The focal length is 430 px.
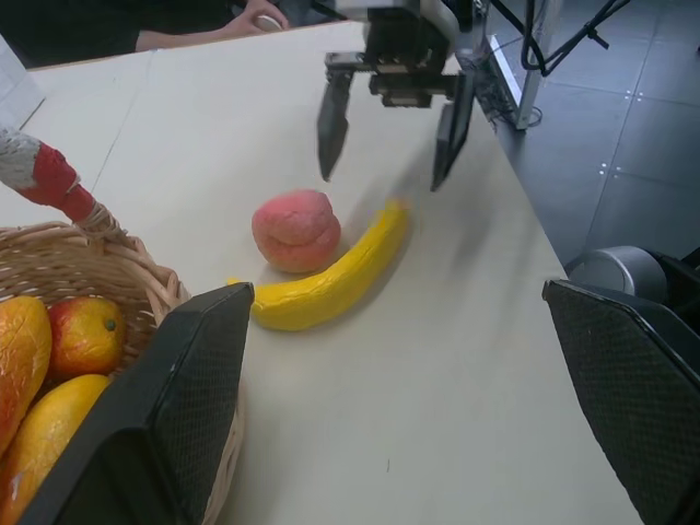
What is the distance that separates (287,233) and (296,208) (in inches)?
0.76

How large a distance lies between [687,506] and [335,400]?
0.210 meters

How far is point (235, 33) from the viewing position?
0.801m

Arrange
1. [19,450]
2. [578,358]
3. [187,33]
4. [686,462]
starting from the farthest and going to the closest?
1. [187,33]
2. [19,450]
3. [578,358]
4. [686,462]

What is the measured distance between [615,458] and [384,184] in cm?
31.4

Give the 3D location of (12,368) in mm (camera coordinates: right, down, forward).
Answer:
(-170, 53, 214)

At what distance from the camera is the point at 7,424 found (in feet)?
0.677

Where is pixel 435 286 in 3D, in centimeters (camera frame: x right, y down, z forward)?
(6.0, 1.6, 30.2)

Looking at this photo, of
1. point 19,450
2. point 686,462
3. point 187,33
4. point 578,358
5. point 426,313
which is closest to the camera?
point 686,462

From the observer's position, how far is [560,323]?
0.095 meters

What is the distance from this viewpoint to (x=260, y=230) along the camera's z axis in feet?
1.013

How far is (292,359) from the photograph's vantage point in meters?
0.277

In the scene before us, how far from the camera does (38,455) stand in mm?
207

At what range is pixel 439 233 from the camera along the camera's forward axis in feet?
1.087

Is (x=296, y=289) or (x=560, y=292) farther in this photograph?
(x=296, y=289)

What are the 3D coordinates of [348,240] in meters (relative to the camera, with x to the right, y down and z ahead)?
(-0.001, -0.018, 0.334)

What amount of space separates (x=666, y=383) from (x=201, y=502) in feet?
0.243

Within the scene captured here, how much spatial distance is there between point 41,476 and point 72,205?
5.20 inches

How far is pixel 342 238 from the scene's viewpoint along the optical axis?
336mm

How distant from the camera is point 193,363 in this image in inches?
2.64

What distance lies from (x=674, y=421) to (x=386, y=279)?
0.813 feet

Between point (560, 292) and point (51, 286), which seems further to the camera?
point (51, 286)

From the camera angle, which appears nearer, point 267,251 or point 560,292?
point 560,292
